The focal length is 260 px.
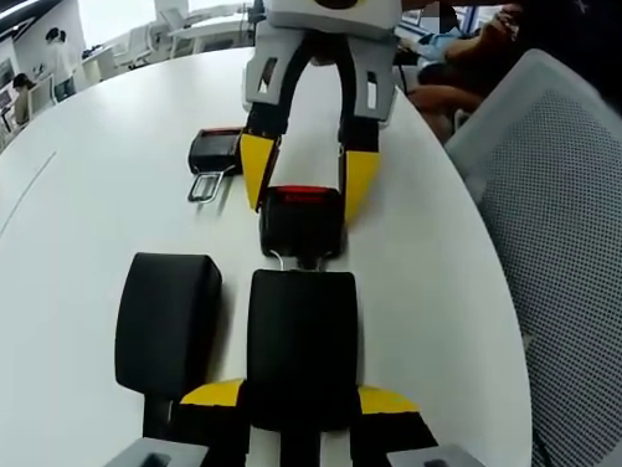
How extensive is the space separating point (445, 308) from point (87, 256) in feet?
0.880

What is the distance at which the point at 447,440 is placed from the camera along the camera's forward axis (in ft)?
0.329

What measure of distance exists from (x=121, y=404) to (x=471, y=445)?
211 mm

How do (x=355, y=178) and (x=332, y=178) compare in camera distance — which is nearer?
(x=355, y=178)

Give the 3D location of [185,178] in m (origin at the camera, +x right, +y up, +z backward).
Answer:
(-0.108, 0.050, -0.208)

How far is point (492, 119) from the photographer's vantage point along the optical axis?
0.721 feet

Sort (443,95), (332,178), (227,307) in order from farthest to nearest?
(443,95)
(332,178)
(227,307)

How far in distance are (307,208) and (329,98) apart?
0.230 metres

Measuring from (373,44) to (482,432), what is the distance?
0.259 metres

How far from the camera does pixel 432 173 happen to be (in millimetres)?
236

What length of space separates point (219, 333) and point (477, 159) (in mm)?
297

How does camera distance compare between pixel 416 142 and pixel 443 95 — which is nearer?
pixel 416 142

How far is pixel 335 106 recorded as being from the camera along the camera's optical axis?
0.304 metres

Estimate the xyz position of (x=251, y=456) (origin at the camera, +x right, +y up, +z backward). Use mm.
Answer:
(-28, -110, -93)

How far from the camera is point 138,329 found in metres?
0.101

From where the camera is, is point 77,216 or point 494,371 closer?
point 494,371

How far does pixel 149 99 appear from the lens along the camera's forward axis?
13.02 inches

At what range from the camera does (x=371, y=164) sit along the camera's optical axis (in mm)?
164

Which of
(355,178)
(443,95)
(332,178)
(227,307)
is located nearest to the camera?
(227,307)

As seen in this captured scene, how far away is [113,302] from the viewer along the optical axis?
13.5cm

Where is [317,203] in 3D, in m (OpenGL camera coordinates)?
(0.004, 0.019, -0.163)

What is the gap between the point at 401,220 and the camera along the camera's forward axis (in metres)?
0.193

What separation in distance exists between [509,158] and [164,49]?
2.907 m
